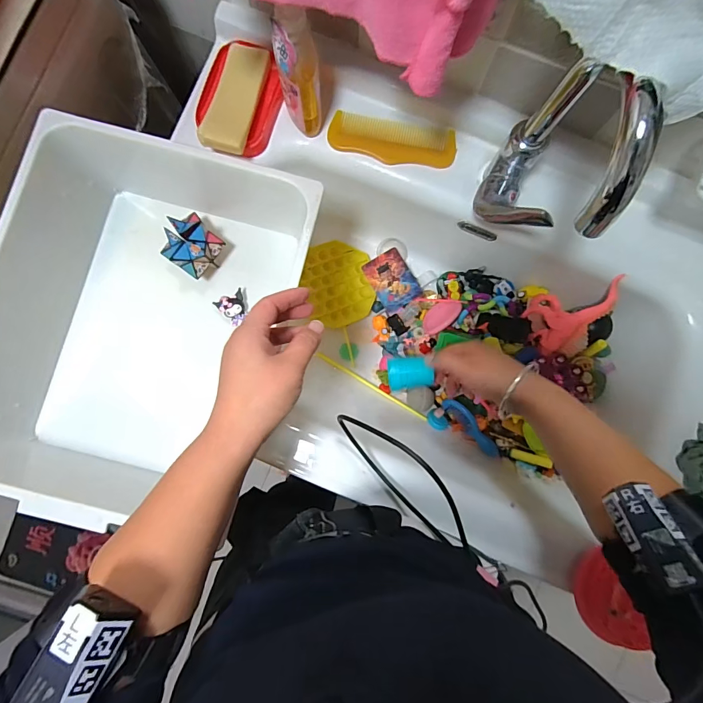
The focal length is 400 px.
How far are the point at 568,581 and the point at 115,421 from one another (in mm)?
557

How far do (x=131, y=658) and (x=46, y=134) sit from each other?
1.425 ft

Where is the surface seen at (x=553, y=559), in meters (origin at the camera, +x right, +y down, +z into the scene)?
(0.232, 0.239, 0.458)

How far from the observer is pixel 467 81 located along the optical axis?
0.468m

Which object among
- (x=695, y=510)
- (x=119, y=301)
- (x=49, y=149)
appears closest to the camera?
(x=695, y=510)

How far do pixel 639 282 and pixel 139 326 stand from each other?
0.636 meters

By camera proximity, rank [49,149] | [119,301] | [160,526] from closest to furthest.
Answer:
[160,526] < [49,149] < [119,301]

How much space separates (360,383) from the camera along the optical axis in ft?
1.979

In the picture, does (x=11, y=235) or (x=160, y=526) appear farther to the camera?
(x=11, y=235)

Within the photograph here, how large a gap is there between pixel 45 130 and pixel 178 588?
414 millimetres

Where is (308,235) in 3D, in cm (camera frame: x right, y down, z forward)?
(-4.1, -11.3, 38.8)

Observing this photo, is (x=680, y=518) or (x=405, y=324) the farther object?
(x=405, y=324)

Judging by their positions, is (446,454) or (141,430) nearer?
(141,430)

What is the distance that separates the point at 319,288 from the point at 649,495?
46.9cm

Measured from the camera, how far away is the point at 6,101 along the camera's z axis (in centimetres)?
38.1

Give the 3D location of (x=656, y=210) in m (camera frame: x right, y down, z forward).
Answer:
(0.378, -0.174, 0.495)

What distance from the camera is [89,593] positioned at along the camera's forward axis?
209 mm

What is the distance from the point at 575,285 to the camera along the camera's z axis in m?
0.547

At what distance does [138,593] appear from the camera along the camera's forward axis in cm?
24.0

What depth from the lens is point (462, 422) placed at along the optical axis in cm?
58.3

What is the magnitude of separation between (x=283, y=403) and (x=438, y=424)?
0.353 m

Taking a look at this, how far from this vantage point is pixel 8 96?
0.381 m

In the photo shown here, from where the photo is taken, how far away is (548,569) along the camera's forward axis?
45.6 centimetres
